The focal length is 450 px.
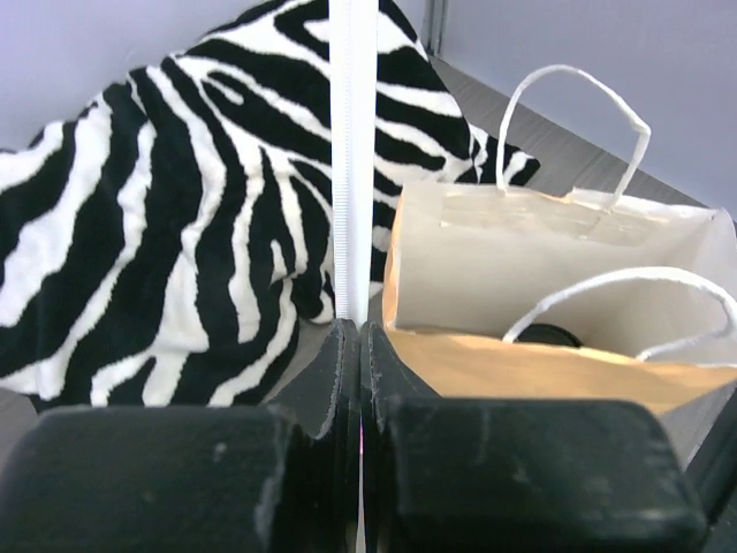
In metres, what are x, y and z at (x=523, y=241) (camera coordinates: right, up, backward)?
(0.122, 0.030, -0.358)

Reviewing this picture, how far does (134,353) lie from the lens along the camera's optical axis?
411 millimetres

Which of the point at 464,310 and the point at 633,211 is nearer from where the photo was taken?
the point at 633,211

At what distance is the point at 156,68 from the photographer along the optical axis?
457mm

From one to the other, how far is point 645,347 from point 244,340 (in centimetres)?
36.7

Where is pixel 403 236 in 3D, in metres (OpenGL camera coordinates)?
(0.027, 0.034, -0.366)

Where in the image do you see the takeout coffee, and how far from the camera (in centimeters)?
(547,335), 41.0 centimeters

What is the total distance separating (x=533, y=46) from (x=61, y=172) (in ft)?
2.243

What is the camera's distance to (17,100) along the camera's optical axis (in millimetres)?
454

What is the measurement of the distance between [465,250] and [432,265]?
0.121ft

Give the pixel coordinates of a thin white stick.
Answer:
(352, 139)

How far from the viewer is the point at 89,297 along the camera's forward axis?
1.302ft

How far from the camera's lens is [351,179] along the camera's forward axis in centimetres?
12.1

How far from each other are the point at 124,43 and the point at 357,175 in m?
0.514

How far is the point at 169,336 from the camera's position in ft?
1.381

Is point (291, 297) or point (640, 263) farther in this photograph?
point (291, 297)

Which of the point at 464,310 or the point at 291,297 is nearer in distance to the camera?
the point at 464,310

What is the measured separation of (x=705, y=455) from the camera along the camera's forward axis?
47.0cm

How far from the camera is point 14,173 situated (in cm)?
40.4
